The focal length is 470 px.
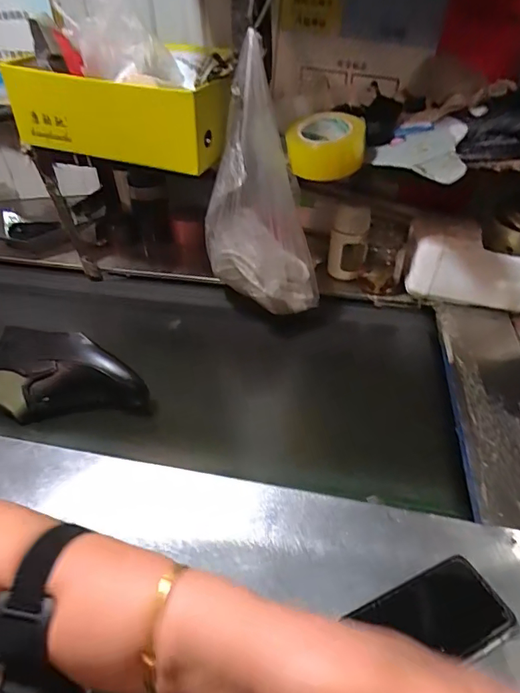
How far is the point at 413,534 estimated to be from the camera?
0.512m

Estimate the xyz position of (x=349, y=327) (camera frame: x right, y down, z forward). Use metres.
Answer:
(0.172, -0.038, 0.905)

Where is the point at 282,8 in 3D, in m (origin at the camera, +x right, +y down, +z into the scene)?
(0.043, -0.651, 0.902)

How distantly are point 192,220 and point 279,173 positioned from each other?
1.139ft

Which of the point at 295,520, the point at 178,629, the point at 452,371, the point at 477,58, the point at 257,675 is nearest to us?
the point at 257,675

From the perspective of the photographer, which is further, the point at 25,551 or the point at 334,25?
the point at 334,25

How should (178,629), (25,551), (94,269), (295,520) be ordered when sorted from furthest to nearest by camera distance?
(94,269) → (295,520) → (25,551) → (178,629)

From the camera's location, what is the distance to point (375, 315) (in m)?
0.919

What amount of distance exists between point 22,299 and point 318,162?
0.663 meters

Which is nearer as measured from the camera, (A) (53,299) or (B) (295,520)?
(B) (295,520)

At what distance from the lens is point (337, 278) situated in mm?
1011

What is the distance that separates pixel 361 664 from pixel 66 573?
6.21 inches

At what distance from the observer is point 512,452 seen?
0.622 meters

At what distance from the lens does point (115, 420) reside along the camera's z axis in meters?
0.704

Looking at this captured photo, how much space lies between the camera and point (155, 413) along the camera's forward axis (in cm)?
71.8

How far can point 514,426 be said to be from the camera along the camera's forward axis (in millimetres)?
660

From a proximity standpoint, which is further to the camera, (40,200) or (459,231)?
(40,200)

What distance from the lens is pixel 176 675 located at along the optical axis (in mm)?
222

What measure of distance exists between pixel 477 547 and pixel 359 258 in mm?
624

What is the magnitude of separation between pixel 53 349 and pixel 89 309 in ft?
0.838

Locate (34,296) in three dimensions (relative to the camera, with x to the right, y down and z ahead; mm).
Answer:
(-465, -104, 970)

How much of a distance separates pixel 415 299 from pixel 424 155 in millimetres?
293

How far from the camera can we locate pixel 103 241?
3.549 ft
